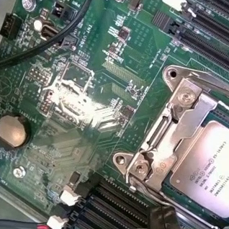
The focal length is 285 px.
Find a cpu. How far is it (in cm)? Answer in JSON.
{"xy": [226, 168], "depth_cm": 14.4}
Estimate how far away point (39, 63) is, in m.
0.16
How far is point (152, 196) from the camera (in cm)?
16.1
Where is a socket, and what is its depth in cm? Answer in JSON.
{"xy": [158, 148], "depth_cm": 15.2}
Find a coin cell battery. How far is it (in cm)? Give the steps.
Position in the image: (11, 130)
Opposite edges: (12, 147), (15, 114)
Size in the image = sqrt((15 - 12)**2 + (147 - 114)**2) = 33 px
Physical size ~ 2.1 cm
Depth = focal length * physical size / size in the image = 285 * 2.1 / 33 = 18.1 cm
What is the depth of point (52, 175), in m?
0.18
